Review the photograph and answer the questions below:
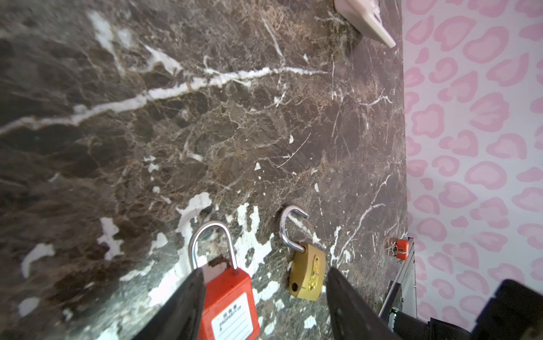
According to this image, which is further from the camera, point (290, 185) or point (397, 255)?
point (397, 255)

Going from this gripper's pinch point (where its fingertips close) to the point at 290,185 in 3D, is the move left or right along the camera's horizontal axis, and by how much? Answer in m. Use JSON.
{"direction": "right", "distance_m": 0.027}

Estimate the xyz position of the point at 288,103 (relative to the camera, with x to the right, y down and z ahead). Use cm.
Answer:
(2.4, -6.2, 19.1)

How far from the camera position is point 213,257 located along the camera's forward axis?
0.448ft

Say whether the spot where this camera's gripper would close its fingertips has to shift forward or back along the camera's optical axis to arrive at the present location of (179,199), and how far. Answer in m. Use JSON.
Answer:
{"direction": "forward", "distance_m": 0.026}

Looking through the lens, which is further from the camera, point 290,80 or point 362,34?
point 362,34

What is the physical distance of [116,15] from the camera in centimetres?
9.9

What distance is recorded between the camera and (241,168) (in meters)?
0.153

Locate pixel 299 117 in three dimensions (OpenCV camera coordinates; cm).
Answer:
(3.8, -5.3, 20.4)

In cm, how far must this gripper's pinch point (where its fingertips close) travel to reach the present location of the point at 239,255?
6.2

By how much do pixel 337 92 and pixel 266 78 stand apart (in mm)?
136

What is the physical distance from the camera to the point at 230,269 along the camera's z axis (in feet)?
0.467

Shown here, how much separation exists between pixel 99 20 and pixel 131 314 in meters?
0.143

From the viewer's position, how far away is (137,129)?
105 millimetres

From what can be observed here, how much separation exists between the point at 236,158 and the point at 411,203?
705 mm

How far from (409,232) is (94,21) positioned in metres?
0.839

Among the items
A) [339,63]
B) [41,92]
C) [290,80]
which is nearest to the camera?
[41,92]

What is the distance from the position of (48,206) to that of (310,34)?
256mm

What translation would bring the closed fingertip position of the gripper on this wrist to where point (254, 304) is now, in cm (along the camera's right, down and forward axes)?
(-0.6, 3.9, 4.3)

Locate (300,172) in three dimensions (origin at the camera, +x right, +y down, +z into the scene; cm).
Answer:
(3.9, 0.3, 20.6)

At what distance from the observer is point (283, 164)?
18.7 centimetres

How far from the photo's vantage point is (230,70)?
145 millimetres

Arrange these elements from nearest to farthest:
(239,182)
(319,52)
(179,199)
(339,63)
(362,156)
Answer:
(179,199) → (239,182) → (319,52) → (339,63) → (362,156)

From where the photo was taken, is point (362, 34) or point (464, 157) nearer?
point (362, 34)

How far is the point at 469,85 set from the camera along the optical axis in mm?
490

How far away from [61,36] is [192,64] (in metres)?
0.060

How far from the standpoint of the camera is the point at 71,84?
88 mm
